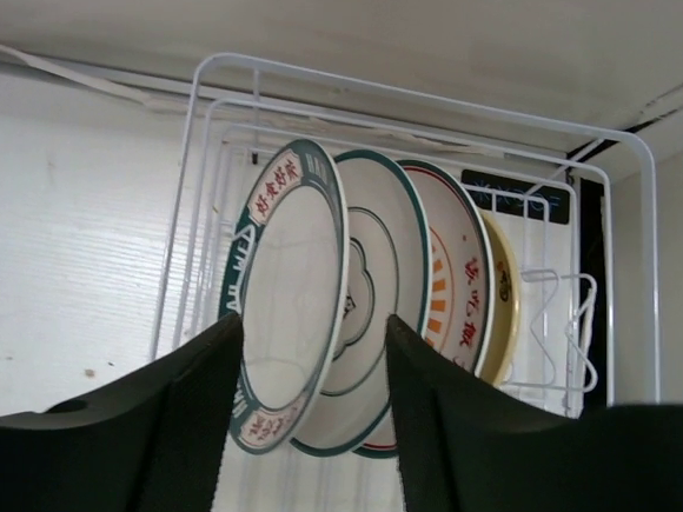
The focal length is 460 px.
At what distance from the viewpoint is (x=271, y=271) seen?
29.2cm

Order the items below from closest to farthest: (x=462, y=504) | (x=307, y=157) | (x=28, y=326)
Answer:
1. (x=462, y=504)
2. (x=307, y=157)
3. (x=28, y=326)

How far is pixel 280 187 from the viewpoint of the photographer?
0.294m

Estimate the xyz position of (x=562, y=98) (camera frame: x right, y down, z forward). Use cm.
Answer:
(17.2, -12.3, 36.4)

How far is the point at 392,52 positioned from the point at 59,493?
13.18 inches

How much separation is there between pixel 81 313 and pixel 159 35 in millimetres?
212

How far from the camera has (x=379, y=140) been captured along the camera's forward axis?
0.408m

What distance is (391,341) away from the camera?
0.411ft

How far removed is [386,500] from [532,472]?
349 millimetres

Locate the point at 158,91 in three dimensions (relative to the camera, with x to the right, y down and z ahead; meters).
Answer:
(-0.149, -0.134, 0.375)

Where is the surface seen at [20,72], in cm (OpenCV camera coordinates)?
(-25.3, -14.5, 36.0)

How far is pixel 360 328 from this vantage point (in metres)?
0.262

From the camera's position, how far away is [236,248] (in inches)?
13.60

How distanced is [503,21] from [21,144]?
358 millimetres

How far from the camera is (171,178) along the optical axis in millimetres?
368

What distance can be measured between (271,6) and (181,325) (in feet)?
0.762

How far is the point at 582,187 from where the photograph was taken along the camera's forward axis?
1.460 feet

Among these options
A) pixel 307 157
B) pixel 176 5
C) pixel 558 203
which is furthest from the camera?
pixel 558 203

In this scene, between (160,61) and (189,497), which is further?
(160,61)

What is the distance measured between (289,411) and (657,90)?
34.2 centimetres

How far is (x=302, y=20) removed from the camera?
1.014 ft

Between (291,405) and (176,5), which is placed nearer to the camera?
(291,405)

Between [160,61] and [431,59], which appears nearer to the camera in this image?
[431,59]
